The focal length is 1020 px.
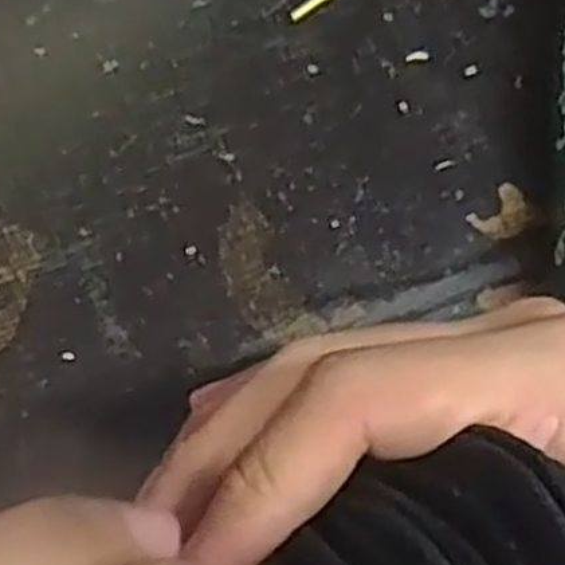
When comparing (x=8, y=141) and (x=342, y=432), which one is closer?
(x=342, y=432)

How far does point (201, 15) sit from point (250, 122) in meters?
0.035

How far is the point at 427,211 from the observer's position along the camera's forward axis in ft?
0.876

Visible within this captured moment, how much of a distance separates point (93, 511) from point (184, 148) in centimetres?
14.2

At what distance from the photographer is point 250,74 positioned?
277 millimetres

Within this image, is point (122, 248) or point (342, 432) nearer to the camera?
point (342, 432)

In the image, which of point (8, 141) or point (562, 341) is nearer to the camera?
point (562, 341)

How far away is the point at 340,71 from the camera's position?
279mm

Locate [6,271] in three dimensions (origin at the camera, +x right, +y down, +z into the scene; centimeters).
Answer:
(-7.0, -0.3, 25.5)

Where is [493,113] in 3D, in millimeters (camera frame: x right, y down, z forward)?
(56, -45, 279)

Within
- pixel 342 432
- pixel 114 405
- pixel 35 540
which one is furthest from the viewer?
pixel 114 405

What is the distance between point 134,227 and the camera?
0.262 meters

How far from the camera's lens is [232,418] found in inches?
7.33

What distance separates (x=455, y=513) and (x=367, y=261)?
4.34 inches

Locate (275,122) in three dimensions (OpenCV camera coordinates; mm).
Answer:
(-2, -42, 273)

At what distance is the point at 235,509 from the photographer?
0.166m

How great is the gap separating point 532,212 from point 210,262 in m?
0.085

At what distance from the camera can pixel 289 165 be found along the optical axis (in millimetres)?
270

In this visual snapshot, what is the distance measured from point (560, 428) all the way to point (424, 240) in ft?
0.329

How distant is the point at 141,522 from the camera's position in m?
0.152

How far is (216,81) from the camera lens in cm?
27.5

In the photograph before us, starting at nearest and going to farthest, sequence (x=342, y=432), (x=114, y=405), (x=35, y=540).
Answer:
(x=35, y=540)
(x=342, y=432)
(x=114, y=405)

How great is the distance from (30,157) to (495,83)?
0.412 ft
